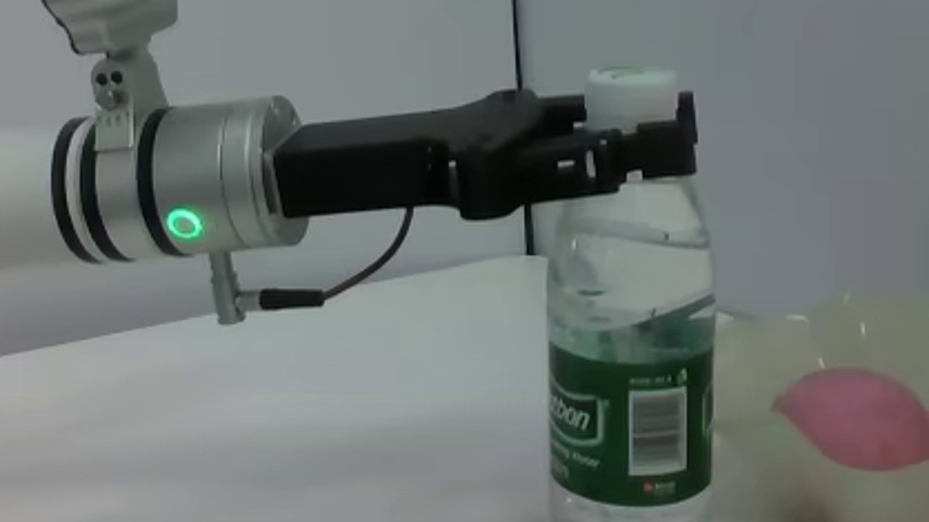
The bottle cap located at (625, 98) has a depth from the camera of 0.457 m.
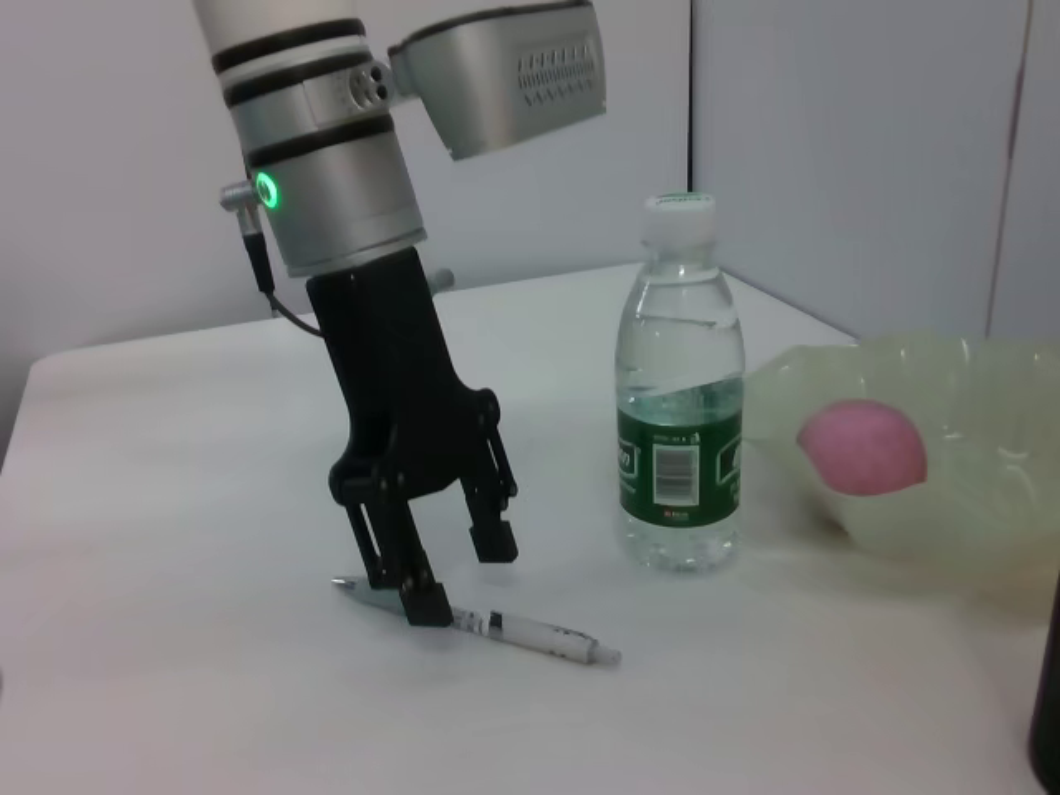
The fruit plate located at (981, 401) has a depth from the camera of 0.587 m.
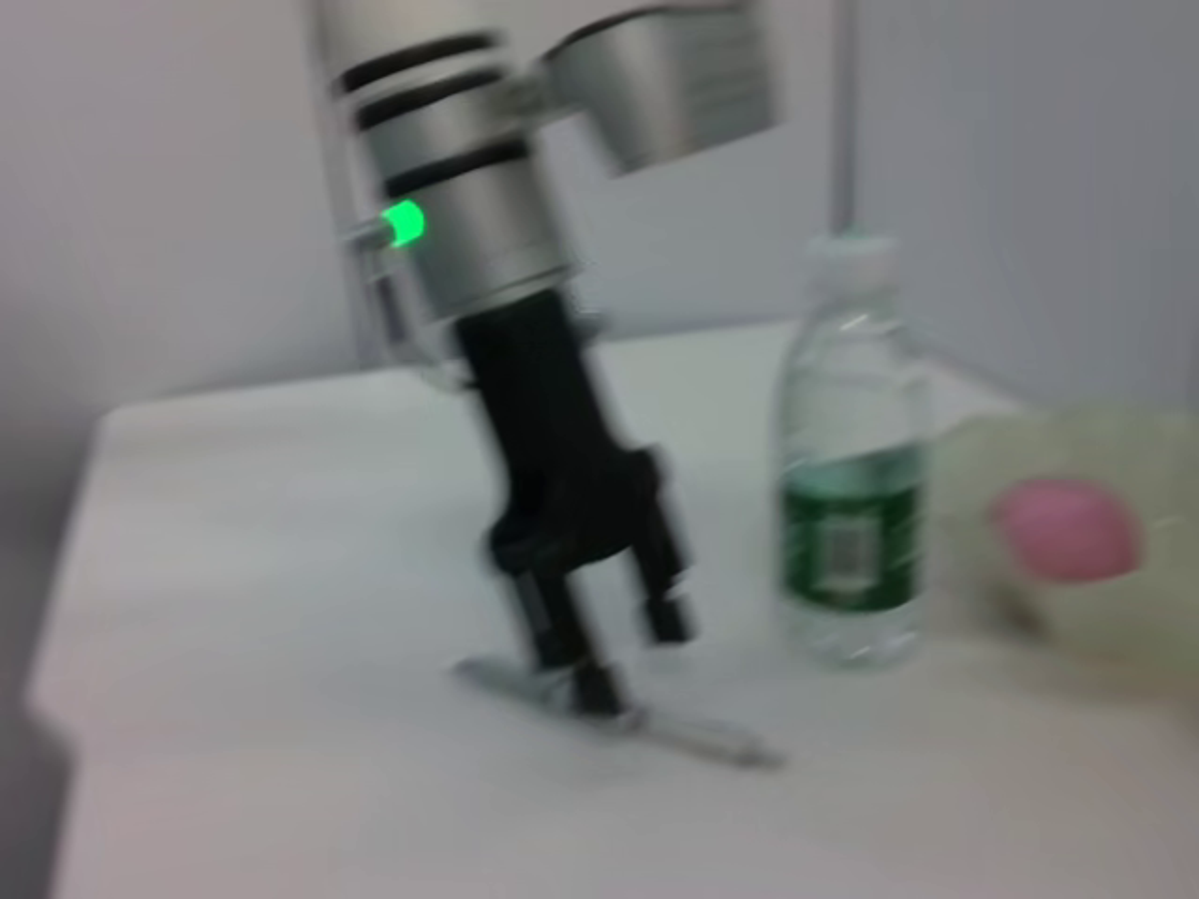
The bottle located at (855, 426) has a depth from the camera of 0.436 m.
